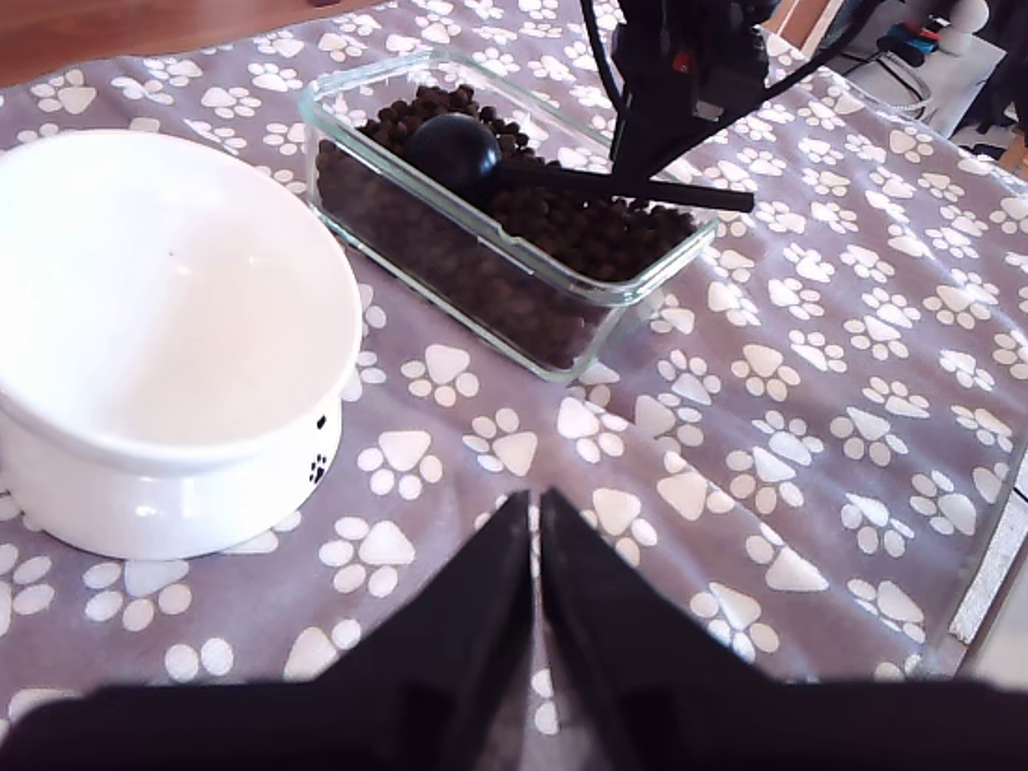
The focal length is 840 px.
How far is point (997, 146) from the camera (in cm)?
239.7
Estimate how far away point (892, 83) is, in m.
1.66
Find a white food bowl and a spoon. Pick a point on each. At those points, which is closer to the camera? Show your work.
White food bowl: at (150, 308), depth ≈ 30.4 cm
Spoon: at (452, 150), depth ≈ 38.7 cm
Compare the depths: 30.4 < 38.7
Answer: white food bowl
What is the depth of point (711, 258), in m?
0.48
